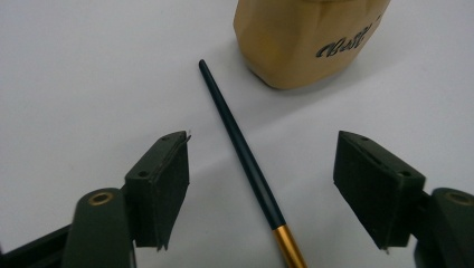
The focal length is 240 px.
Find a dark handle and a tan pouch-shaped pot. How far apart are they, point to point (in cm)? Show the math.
Dark handle: pixel (235, 131), depth ≈ 13.5 cm
Tan pouch-shaped pot: pixel (306, 39), depth ≈ 11.3 cm
Offset across the image ≈ 5.4 cm
Depth offset = 13.5 − 11.3 = 2.2 cm
Straight-line distance = √(offset across the image² + depth offset²) = √(5.4² + 2.2²) = 5.8 cm
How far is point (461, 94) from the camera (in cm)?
14.8
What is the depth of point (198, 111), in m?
0.145
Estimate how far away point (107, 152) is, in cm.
13.5
